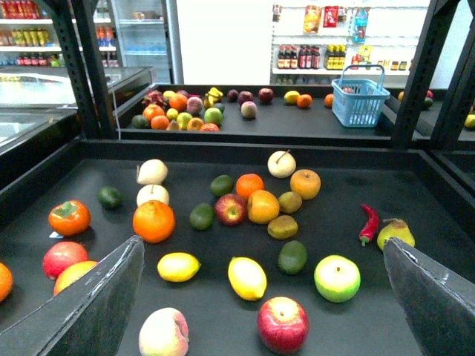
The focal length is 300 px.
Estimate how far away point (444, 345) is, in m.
0.075
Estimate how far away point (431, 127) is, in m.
1.283
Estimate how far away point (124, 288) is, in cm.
8.6
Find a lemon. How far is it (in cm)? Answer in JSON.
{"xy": [247, 278], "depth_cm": 54.3}
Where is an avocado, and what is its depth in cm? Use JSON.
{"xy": [292, 257], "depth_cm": 60.1}
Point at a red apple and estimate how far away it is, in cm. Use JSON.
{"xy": [230, 209], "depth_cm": 72.6}
